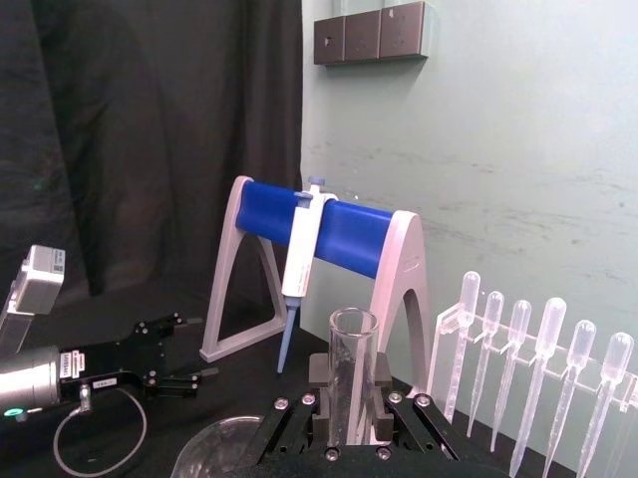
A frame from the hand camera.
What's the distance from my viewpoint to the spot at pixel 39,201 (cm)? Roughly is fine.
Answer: 67 centimeters from the camera.
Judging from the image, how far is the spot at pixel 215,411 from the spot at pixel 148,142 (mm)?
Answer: Around 542 millimeters.
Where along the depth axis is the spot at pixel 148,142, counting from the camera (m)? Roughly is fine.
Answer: It's 0.78 meters away.
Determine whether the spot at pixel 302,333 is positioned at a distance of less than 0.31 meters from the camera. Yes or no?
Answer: No.
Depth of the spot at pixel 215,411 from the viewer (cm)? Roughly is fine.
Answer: It's roughly 50 centimeters from the lens.
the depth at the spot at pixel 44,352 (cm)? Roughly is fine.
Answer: It's about 37 centimeters away.
